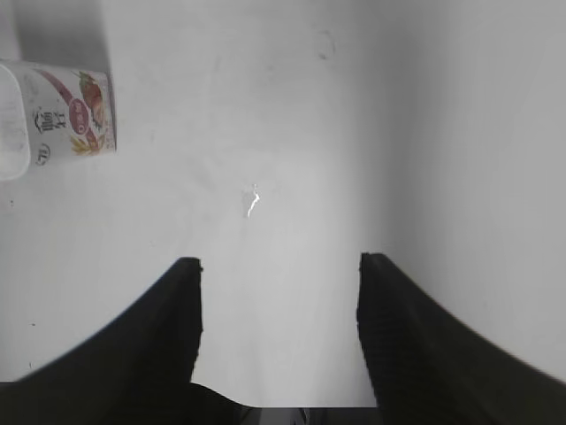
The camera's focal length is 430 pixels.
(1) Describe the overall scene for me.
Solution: The camera looks down at a mostly empty, pale grey-white surface with a few small marks and a bright glint. A white container with colourful printing is partly cut off at the upper left. Two dark, blurry gripper fingers come in from the bottom corners.
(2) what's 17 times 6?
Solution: 102
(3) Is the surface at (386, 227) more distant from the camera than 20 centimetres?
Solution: yes
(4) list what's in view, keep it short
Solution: printed white container, pale surface, two dark gripper fingers
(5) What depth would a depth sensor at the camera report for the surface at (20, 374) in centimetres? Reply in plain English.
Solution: The camera is 36.5 centimetres from the surface at (20, 374).
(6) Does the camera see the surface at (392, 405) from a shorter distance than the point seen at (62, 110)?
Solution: yes
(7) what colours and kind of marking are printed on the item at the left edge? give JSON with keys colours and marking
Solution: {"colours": ["red", "orange", "black"], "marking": "printed graphics with dark characters"}
